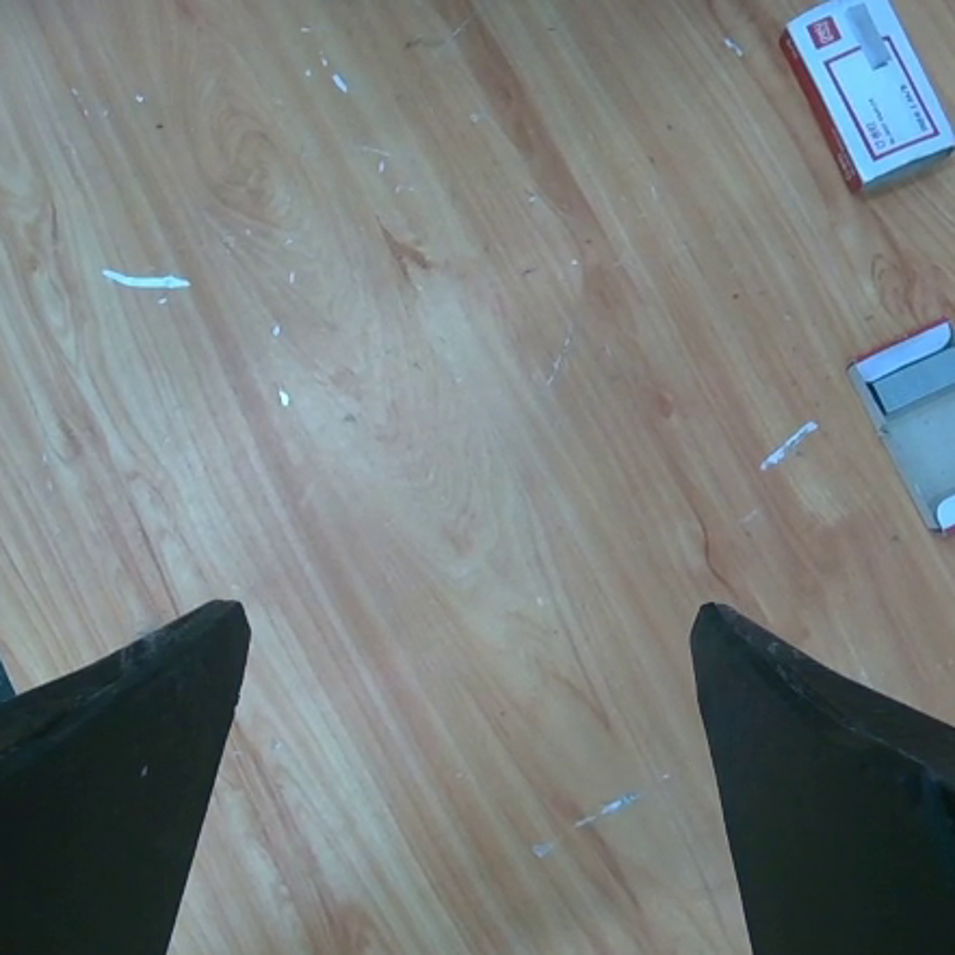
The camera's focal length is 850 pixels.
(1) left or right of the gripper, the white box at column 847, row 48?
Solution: right
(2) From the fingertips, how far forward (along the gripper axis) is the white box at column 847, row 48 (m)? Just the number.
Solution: 0.249
